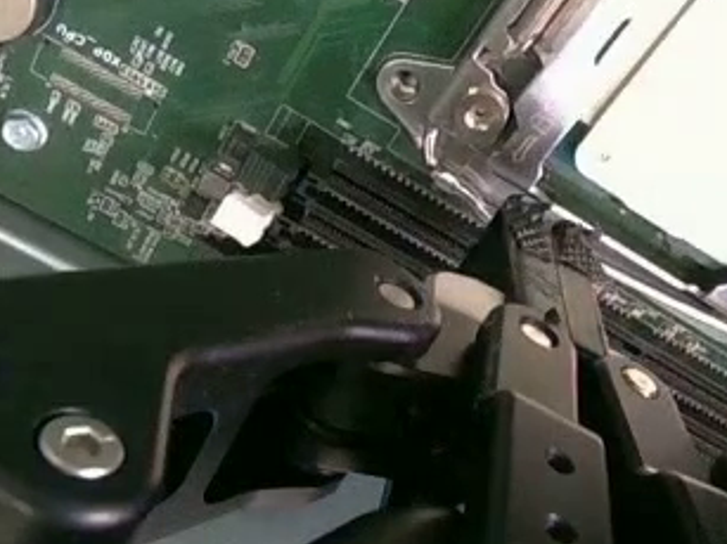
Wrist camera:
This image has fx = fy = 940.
Q: How far into the scene is the surface at (x=192, y=462), counting from the camera? Give it in cm. Reply in plain English.
A: I'd estimate 9.4 centimetres.
Q: Is it the case that the surface at (x=67, y=523) is closer to the camera than the surface at (x=219, y=391)? Reply YES or NO.
A: YES
Q: Checking: how far is the surface at (x=690, y=240) from my camera right now? Give it in cm. Reply in plain English.
A: That's 16.0 centimetres.
Q: between the surface at (x=313, y=363) and the surface at (x=619, y=143) which is further from camera
Reply in plain English.
A: That would be the surface at (x=619, y=143).
Q: What distance is the surface at (x=543, y=445) from the camera at? Give it in cm. Reply in plain English.
A: Looks like 9.2 centimetres.
